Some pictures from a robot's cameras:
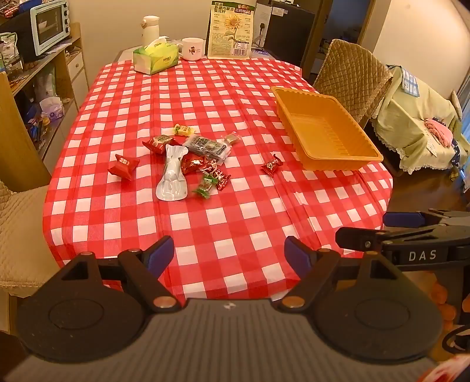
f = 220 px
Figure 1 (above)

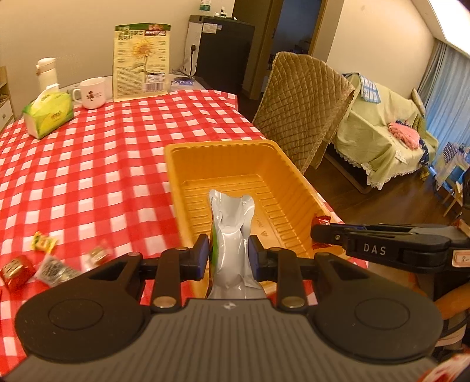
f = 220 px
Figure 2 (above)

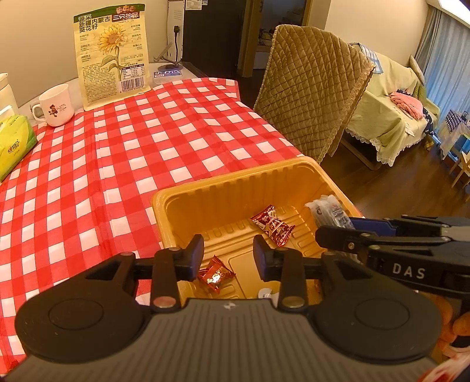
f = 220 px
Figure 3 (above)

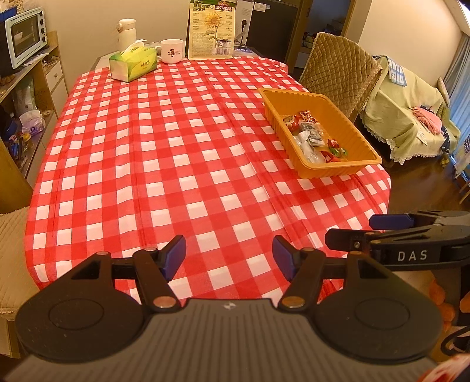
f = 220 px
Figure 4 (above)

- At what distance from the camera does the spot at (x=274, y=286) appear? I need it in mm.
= 275
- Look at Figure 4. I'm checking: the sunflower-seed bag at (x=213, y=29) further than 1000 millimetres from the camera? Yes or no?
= No.
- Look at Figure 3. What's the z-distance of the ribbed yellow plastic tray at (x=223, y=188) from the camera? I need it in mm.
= 248
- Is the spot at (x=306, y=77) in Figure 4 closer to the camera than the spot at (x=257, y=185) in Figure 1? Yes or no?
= No.
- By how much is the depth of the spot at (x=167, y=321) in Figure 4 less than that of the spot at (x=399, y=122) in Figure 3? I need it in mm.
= 1180
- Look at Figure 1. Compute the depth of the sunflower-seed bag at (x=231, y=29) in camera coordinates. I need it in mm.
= 743
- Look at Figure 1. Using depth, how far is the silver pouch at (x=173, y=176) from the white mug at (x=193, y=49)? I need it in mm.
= 618
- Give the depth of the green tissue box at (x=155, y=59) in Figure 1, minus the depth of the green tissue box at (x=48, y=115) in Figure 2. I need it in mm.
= 200
